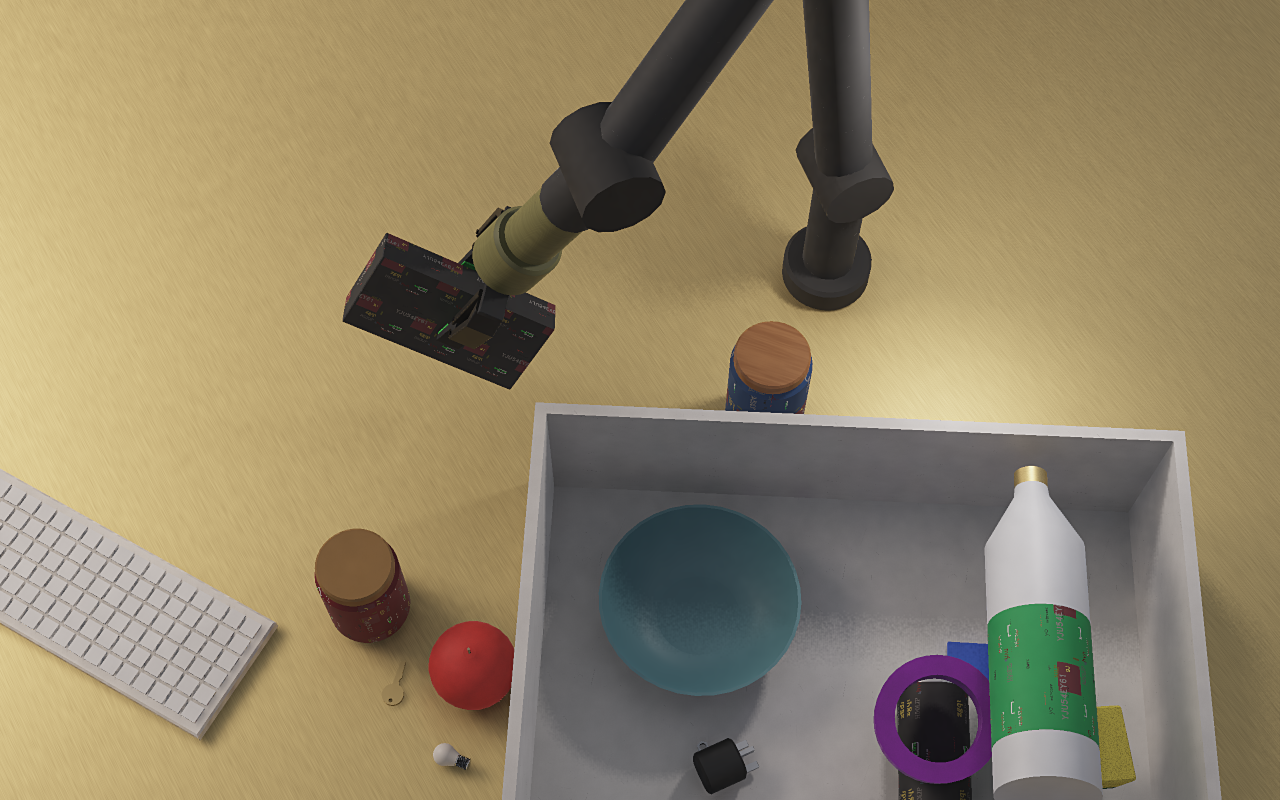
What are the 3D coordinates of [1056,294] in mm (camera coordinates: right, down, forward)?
(446, -113, 1877)

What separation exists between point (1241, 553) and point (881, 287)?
45.7cm

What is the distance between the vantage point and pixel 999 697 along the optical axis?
147.3cm

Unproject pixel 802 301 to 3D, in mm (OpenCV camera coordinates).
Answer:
(173, -105, 1864)

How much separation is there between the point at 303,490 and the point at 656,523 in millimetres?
364

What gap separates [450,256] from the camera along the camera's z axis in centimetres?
189.8

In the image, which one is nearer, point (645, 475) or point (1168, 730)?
point (1168, 730)

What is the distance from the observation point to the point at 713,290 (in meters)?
1.88

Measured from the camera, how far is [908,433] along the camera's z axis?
1624 mm

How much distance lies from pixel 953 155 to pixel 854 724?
668 millimetres

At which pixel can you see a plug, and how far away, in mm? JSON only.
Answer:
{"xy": [723, 764], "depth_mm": 1608}

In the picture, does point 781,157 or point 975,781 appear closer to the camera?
point 975,781

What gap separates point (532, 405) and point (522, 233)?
0.36m

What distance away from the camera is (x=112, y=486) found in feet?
5.83

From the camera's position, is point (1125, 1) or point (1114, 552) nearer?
point (1114, 552)

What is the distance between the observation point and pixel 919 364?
6.034ft

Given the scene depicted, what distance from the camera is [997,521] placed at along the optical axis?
5.762 ft

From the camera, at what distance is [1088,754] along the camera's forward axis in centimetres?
142.8

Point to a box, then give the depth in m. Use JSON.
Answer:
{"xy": [429, 300], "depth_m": 1.645}
